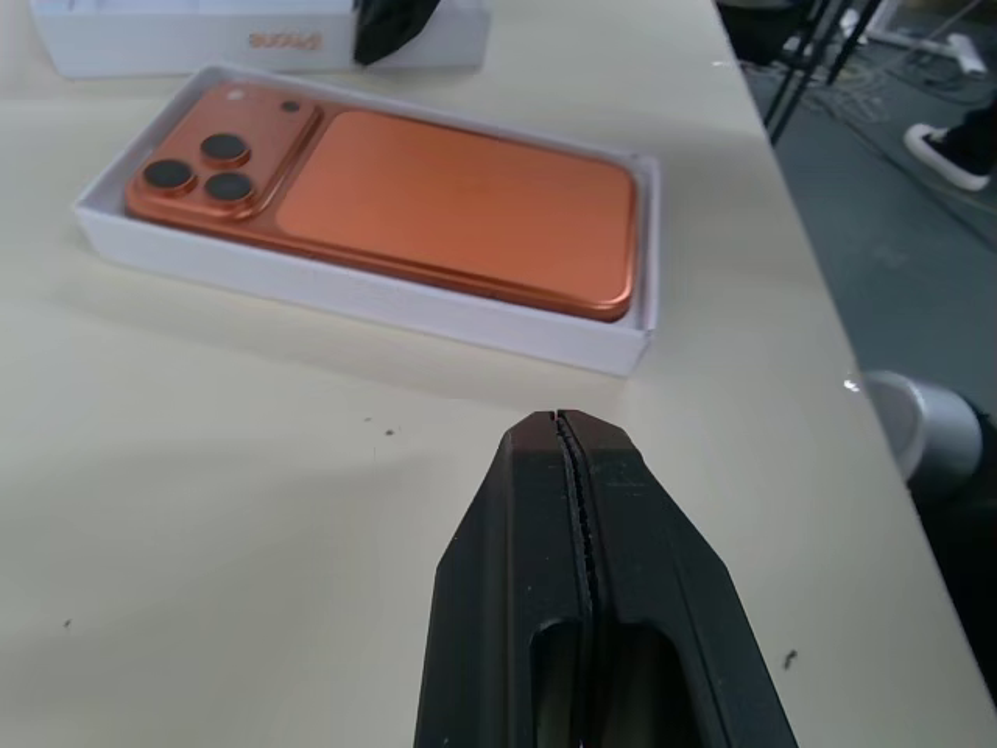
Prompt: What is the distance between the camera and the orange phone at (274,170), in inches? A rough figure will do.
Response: 7 inches

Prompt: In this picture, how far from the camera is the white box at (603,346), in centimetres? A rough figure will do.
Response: 18 centimetres

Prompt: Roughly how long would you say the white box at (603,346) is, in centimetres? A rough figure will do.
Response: 17 centimetres

